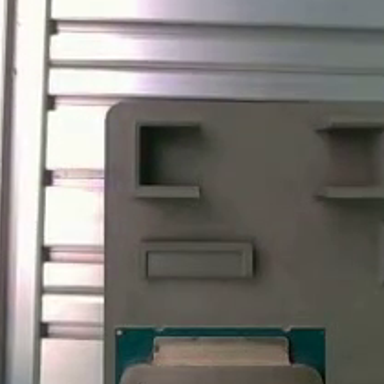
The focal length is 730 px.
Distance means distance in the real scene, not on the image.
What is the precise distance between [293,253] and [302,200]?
2.8 centimetres

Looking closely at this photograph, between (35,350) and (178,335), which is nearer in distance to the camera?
(178,335)

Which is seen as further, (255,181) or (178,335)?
(255,181)

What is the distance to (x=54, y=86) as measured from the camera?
381mm

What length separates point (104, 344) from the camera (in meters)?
0.379

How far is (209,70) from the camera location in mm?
382

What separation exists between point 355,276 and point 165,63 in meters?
0.149

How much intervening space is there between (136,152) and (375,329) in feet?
0.517

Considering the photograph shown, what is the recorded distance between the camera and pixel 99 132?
1.250ft

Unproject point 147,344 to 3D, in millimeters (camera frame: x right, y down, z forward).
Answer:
(-10, 32, 157)

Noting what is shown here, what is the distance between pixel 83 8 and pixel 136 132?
87 mm

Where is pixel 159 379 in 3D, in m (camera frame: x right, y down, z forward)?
(-0.007, 0.039, 0.153)

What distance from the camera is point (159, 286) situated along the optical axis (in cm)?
37.6

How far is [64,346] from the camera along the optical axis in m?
0.385

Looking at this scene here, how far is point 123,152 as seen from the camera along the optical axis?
0.376 meters

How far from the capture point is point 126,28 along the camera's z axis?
381mm
